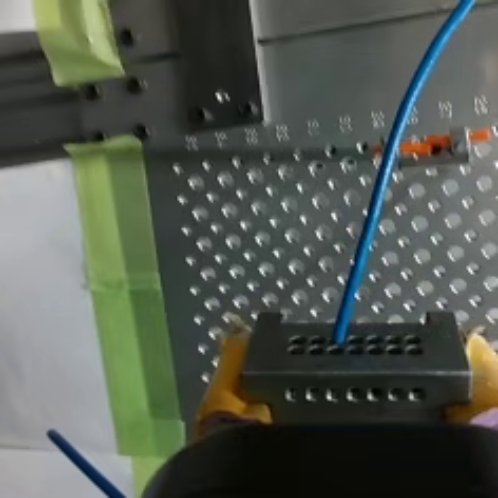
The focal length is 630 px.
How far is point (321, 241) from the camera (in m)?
0.396
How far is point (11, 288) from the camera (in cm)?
44.5
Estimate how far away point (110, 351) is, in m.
0.435
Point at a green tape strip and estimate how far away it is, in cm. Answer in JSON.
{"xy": [77, 36], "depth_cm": 40.2}
